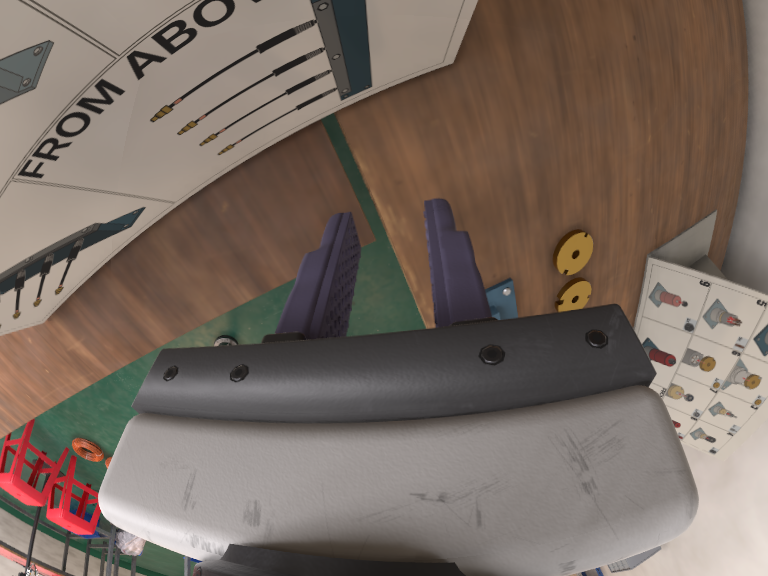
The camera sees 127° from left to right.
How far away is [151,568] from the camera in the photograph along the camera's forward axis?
3230mm

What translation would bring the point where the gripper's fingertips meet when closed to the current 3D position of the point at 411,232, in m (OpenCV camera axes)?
(0.018, -0.016, 0.121)

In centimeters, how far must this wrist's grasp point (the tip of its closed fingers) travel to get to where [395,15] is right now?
9.8

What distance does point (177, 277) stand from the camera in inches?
9.59

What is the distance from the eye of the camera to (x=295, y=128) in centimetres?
19.8

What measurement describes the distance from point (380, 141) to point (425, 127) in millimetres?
34

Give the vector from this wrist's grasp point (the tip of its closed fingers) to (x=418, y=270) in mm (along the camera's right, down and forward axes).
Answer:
(26, 13, 143)

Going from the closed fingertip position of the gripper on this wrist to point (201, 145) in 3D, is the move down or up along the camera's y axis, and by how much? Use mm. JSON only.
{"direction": "up", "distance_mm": 47}

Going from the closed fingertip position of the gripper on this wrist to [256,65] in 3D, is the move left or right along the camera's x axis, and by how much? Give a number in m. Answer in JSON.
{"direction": "left", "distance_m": 0.056}

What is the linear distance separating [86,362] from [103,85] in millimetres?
322

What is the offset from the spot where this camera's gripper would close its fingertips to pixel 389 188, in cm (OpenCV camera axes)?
(0.1, -4.5, 9.6)

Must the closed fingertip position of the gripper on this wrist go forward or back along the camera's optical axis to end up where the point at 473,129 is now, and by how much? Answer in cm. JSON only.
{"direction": "forward", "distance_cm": 8.2}

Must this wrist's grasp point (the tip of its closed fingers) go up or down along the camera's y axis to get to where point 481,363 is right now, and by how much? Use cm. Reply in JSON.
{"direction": "down", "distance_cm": 4.1}

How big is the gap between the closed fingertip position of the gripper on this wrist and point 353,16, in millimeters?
93

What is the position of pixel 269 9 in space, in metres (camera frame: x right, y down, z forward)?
(-0.039, -0.094, 0.087)

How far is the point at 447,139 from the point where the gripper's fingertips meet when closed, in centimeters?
12.3

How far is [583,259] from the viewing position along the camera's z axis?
0.32 metres

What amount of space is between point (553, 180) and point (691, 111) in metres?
0.23

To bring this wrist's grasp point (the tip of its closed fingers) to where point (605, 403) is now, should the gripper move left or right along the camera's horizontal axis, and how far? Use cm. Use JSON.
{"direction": "right", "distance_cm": 3.2}

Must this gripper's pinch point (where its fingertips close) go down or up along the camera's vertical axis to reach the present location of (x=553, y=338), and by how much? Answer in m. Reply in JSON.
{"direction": "down", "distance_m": 0.037}
